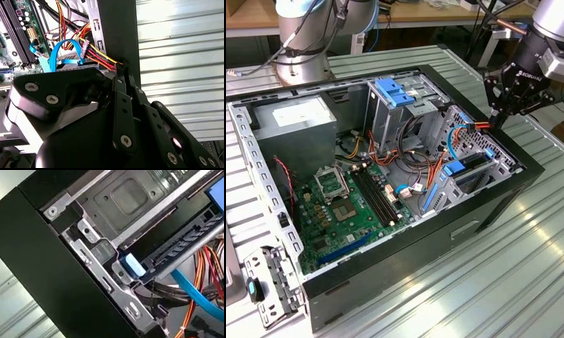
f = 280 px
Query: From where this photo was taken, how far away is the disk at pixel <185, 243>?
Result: 198 millimetres
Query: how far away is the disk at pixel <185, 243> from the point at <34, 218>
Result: 104 millimetres
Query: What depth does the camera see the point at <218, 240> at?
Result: 333 millimetres
